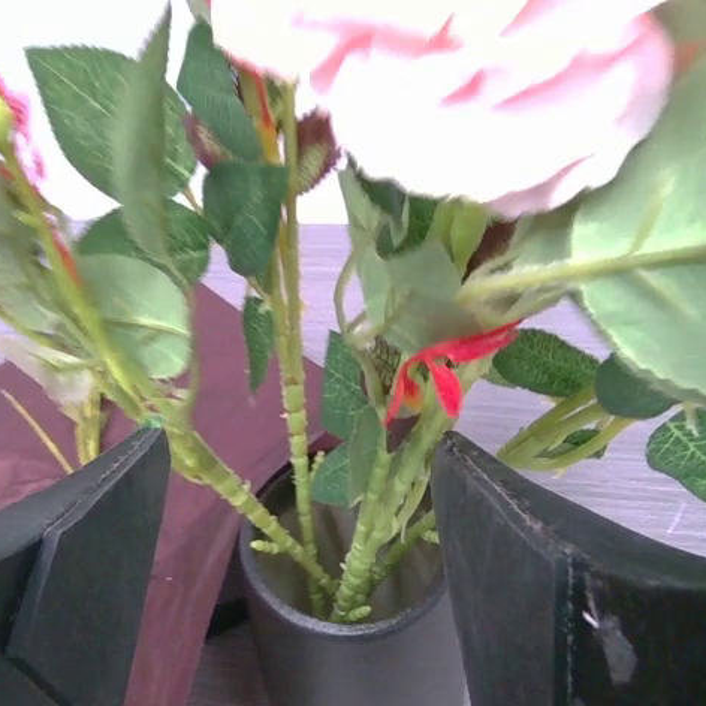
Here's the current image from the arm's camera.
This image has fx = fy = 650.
Query: Where does the vase at (374, 669) sit laterally compared with the fingertips? Reply in plain English.
Result: I need to move sideways to line up with the vase at (374, 669), and the move is 2.4cm to the right.
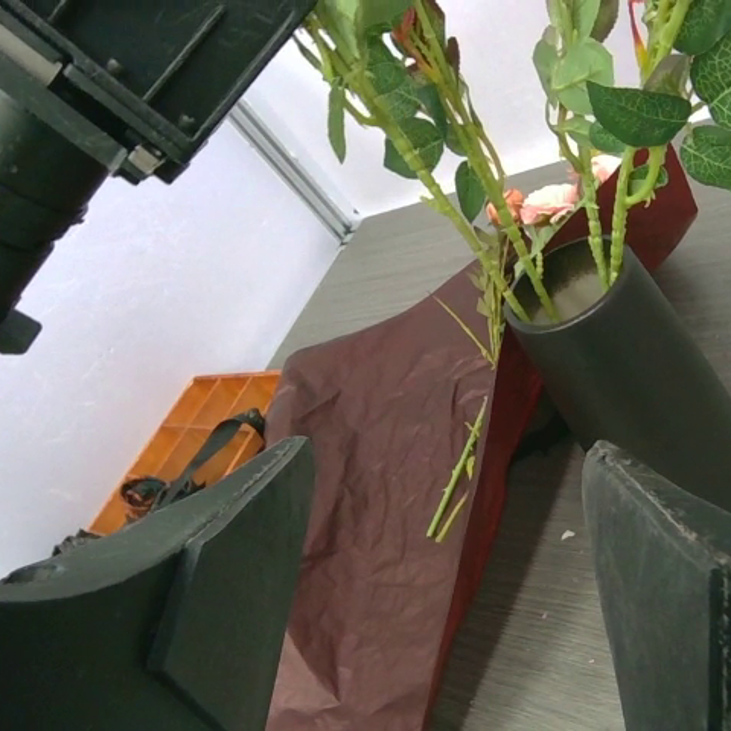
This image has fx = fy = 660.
Query: Where does the vase at (637, 392) sit laterally compared with the fingertips? Reply in plain English.
Result: I need to move sideways to line up with the vase at (637, 392), and the move is 9.5cm to the right.
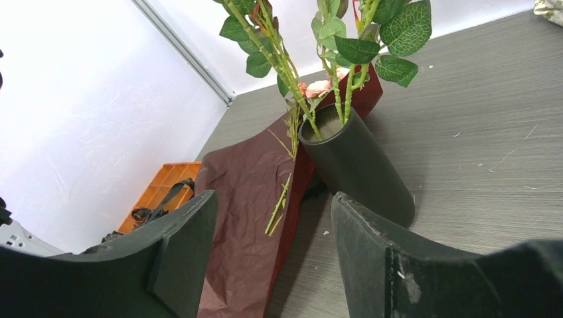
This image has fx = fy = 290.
Query: Where does the vase at (356, 171) sit laterally compared with the fingertips? Reply in plain English.
Result: I need to move sideways to line up with the vase at (356, 171), and the move is 9.6cm to the right.
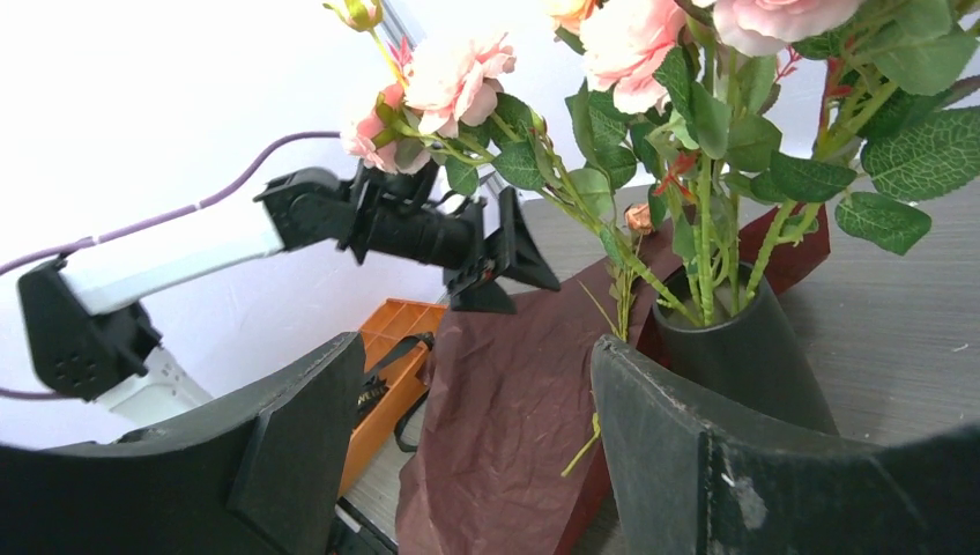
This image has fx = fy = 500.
Query: Where does the vase at (740, 357) sit laterally compared with the fingertips? Reply in plain English.
Result: I need to move sideways to line up with the vase at (740, 357), and the move is 15.8cm to the right.
